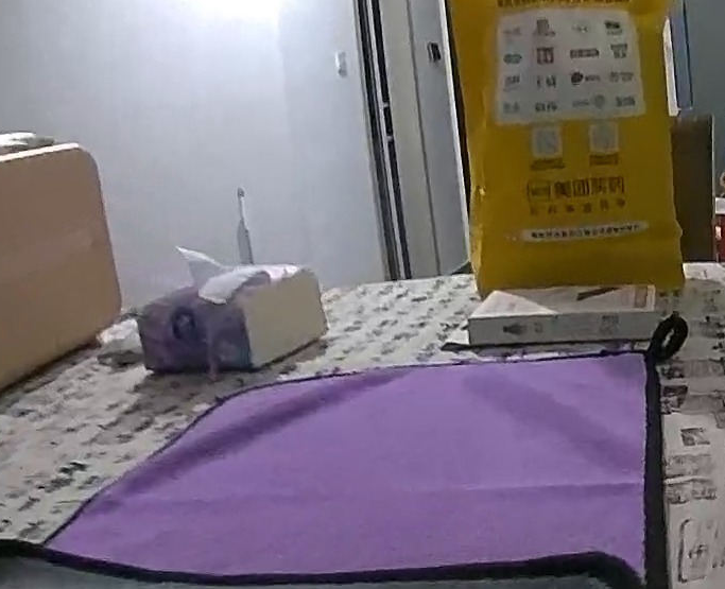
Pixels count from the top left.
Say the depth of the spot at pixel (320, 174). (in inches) Approximately 133.5 in.
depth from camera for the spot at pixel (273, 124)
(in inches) Approximately 123.5 in.
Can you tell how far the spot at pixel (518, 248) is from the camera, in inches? Approximately 26.0 in.
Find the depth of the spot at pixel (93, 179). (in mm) Approximately 918 mm.
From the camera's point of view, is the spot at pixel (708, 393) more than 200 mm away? Yes.
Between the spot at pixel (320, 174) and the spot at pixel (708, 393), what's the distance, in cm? Approximately 306.8 cm.
